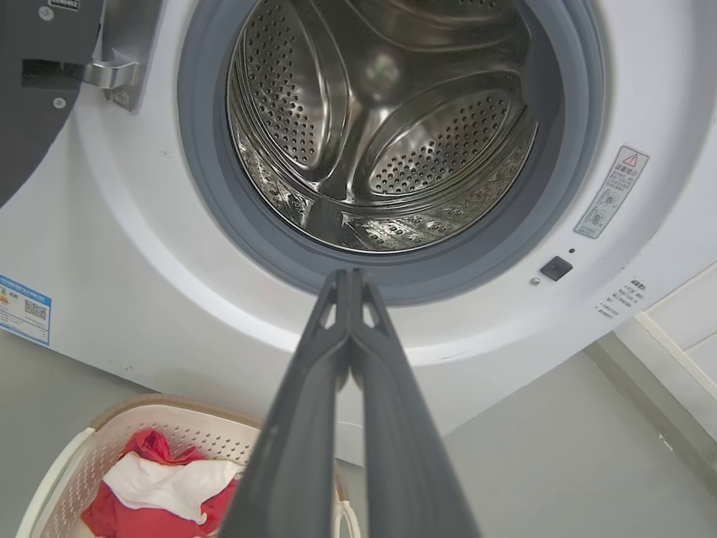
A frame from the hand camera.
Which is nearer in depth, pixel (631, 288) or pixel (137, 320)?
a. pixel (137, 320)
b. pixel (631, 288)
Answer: b. pixel (631, 288)
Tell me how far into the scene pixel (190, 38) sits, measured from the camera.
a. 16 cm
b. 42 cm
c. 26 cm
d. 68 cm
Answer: c. 26 cm
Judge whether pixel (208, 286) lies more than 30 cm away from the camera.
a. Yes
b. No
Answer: a. Yes
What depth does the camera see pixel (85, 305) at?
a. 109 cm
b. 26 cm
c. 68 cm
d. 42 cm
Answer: d. 42 cm
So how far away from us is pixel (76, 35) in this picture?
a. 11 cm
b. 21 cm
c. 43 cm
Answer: b. 21 cm
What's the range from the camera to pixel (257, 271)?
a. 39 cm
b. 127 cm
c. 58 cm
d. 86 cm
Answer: a. 39 cm
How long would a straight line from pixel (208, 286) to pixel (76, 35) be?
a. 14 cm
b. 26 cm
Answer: b. 26 cm
